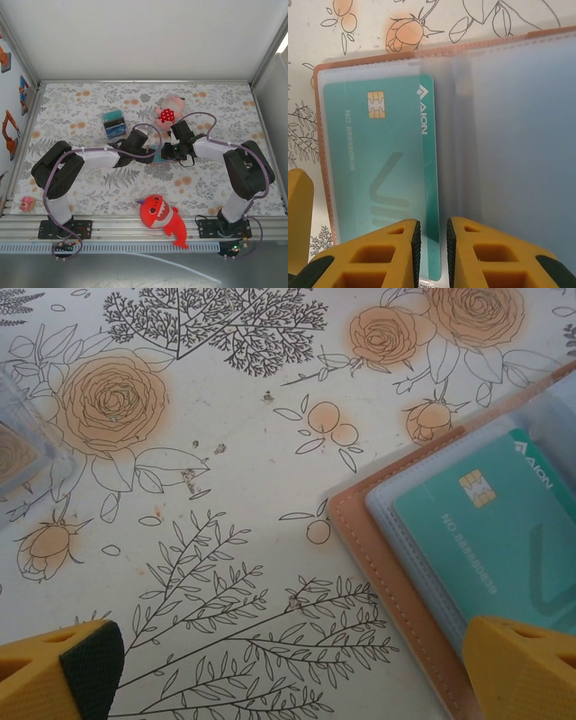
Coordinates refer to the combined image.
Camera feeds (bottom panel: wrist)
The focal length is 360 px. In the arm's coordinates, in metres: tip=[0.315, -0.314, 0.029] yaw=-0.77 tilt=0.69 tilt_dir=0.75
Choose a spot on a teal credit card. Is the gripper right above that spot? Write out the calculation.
Teal credit card: pixel (486, 530)
Spot straight below the gripper: (289, 628)
Offset right in the image: about 0.062 m
Offset up in the image: about 0.028 m
Image right, in the arm's axes = (cos(yaw), sin(yaw)) = (cos(-0.77), sin(-0.77)) = (0.718, -0.696)
Image up, in the arm's axes = (-sin(yaw), cos(yaw)) = (0.696, 0.718)
Move = offset right * image right + offset up * image up = 0.062 * (0.718, -0.696) + 0.028 * (0.696, 0.718) = (0.064, -0.023) m
Target = tip + move = (0.315, -0.314) + (0.064, -0.023) = (0.379, -0.337) m
Distance to move = sqrt(0.064^2 + (-0.023)^2) = 0.068 m
Lined up (within 0.02 m)? 0.068 >= 0.02, so no
